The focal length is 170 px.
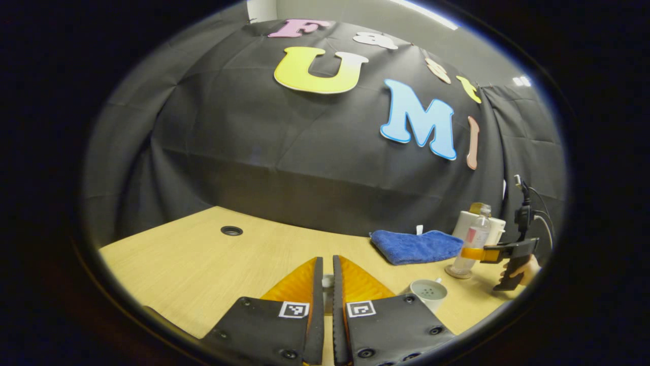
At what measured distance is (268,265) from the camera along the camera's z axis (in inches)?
9.87

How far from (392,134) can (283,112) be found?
0.377 metres

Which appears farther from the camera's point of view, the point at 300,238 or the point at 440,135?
the point at 440,135

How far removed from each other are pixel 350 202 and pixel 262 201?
0.279 meters

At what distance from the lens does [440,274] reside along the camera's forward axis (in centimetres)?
27.0

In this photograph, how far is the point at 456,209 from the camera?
546 mm

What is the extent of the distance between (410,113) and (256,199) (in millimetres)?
661

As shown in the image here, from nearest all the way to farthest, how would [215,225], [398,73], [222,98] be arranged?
[215,225], [222,98], [398,73]

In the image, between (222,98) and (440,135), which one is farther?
(440,135)

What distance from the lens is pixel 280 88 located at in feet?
1.416

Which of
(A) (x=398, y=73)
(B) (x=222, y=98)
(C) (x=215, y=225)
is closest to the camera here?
(C) (x=215, y=225)

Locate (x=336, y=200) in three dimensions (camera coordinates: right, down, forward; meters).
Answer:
(0.035, 0.047, 0.503)

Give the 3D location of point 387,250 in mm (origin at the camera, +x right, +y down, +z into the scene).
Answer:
(160, 183, 365)

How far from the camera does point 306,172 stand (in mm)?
483

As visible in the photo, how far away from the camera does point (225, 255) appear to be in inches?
9.22

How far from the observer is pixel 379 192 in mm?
512

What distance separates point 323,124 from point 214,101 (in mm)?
417

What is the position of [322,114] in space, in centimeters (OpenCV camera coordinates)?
(-0.8, -26.8, 47.9)

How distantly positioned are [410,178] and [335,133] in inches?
12.22

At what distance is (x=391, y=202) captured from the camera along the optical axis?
52.0 cm

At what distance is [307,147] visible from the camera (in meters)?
0.478

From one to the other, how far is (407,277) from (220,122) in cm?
72.3

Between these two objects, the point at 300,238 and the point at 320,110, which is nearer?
the point at 300,238
